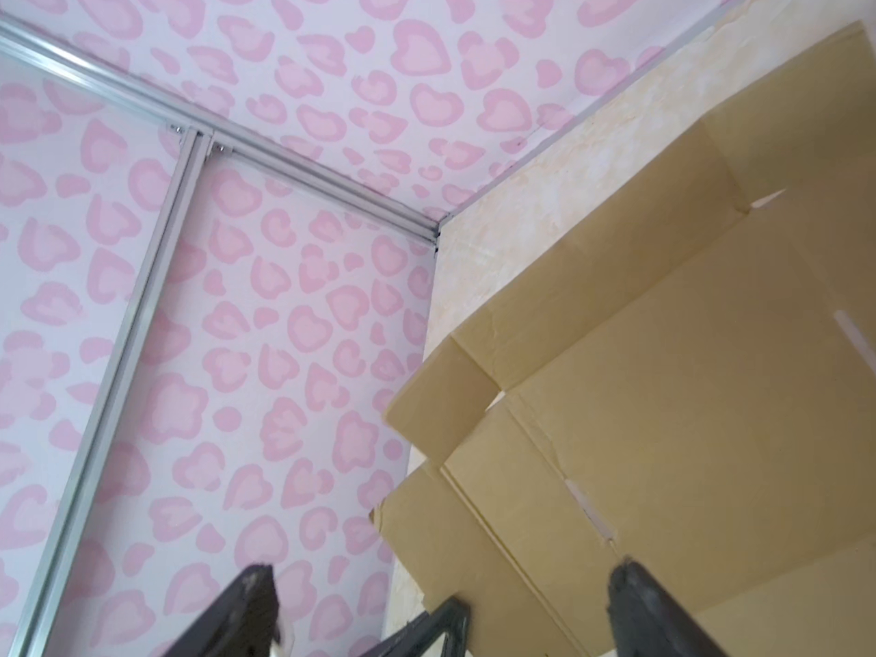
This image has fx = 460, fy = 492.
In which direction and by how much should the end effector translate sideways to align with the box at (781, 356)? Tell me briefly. Roughly 154 mm to the right.
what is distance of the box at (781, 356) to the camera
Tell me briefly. Roughly 207 mm from the viewpoint.
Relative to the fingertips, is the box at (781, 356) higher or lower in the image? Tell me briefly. In the image, the box at (781, 356) appears higher than the fingertips.
